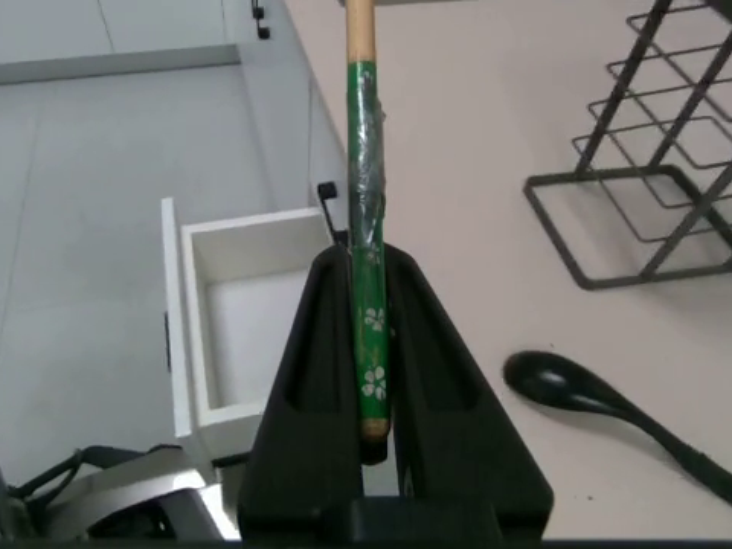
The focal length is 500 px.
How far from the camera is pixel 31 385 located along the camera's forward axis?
3.650 feet

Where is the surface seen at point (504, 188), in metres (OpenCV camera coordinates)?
(0.118, -0.074, 0.432)

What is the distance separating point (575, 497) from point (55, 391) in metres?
1.187

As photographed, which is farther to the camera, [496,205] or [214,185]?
[214,185]

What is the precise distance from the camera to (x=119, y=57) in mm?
1692

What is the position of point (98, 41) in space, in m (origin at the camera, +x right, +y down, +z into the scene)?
(-0.928, -0.809, 1.633)

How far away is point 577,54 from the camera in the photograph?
57.5cm

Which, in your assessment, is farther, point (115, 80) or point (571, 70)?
point (115, 80)

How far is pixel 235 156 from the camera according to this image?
1468 millimetres

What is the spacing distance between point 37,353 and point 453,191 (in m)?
1.178

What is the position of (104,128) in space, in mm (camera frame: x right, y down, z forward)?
(-865, -483, 1564)

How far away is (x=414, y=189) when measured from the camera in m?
0.422

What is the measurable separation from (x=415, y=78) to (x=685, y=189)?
0.889ft

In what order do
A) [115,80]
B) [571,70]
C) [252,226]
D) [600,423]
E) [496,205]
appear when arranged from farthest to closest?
[115,80] → [252,226] → [571,70] → [496,205] → [600,423]

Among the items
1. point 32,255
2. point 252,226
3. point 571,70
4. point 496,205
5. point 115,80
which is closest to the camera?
point 496,205

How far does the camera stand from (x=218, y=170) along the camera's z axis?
144.0 centimetres

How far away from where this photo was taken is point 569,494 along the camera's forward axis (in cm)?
29.1

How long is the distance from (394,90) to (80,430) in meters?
1.022

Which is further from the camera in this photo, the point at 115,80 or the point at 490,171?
the point at 115,80

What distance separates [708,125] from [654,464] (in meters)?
0.364

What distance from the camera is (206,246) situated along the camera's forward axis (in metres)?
0.790

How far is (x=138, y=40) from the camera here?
1666mm

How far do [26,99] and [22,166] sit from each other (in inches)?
13.86
